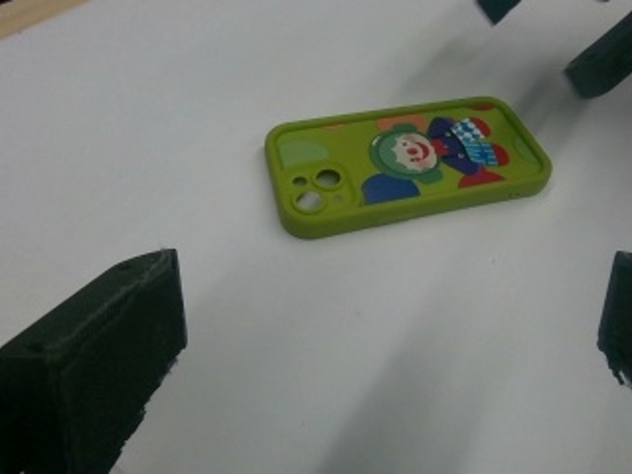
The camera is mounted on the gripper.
I'd like the distance from the camera to the green case at <405, 164>. Report lengths in centimetres. 22.9 cm
Has the surface at <54, 74> got more than 60 cm of space between it and the camera? no
Depth ordering question: the surface at <597, 24> in front of the surface at <350, 431> relative to the camera? no
